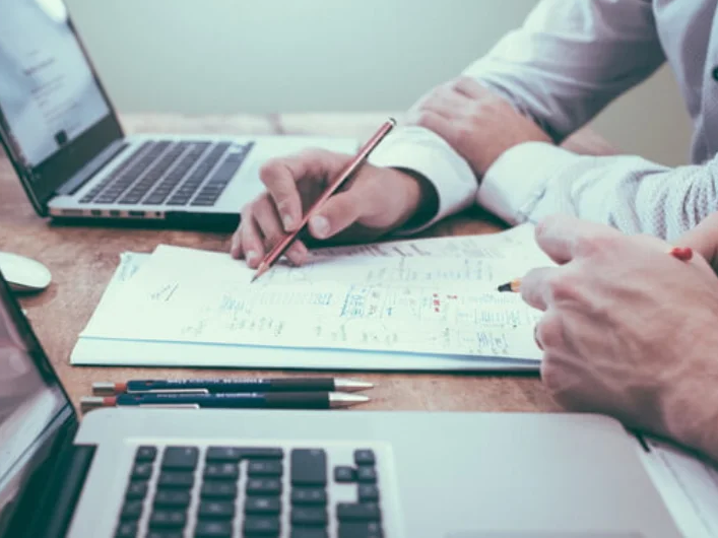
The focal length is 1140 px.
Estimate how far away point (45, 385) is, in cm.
54.6
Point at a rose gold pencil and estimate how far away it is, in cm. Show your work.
Pixel: (327, 195)
Endpoints: (252, 280), (394, 120)
Apparent size = sqrt((394 - 252)**2 + (280 - 120)**2) = 214 px
Physical size ~ 13.9 cm
Distance = focal length * physical size / apparent size = 1140 * 13.9 / 214 = 74.0 cm
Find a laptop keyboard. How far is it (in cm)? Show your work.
Pixel: (249, 494)
Endpoints: (127, 492), (379, 494)
Apparent size = sqrt((379 - 127)**2 + (494 - 492)**2) = 252 px
Physical size ~ 10.9 cm
Distance = focal length * physical size / apparent size = 1140 * 10.9 / 252 = 49.3 cm
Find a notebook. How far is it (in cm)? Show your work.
Pixel: (323, 311)
Endpoints: (91, 319), (534, 311)
Apparent size = sqrt((534 - 91)**2 + (319 - 311)**2) = 443 px
Physical size ~ 25.2 cm
Distance = focal length * physical size / apparent size = 1140 * 25.2 / 443 = 64.8 cm
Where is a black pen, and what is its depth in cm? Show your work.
Pixel: (229, 400)
Endpoints: (80, 402), (367, 400)
Apparent size = sqrt((367 - 80)**2 + (402 - 400)**2) = 287 px
Physical size ~ 14.2 cm
Distance = focal length * physical size / apparent size = 1140 * 14.2 / 287 = 56.4 cm
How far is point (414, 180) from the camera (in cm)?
79.3
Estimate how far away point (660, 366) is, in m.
0.551
